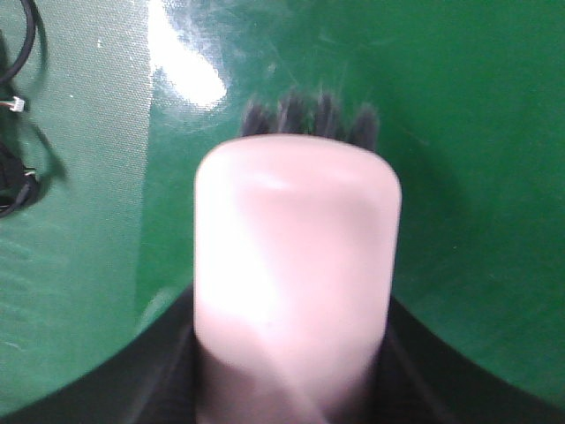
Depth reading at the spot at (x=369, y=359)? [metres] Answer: 0.092
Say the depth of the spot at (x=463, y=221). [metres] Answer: 0.218
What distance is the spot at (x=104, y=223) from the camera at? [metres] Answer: 0.236
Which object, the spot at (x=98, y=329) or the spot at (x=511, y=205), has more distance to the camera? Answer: spot at (x=98, y=329)
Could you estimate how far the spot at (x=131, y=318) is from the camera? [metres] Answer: 0.250
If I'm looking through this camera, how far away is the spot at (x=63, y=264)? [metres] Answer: 0.244
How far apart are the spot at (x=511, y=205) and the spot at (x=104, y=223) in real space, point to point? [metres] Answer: 0.208
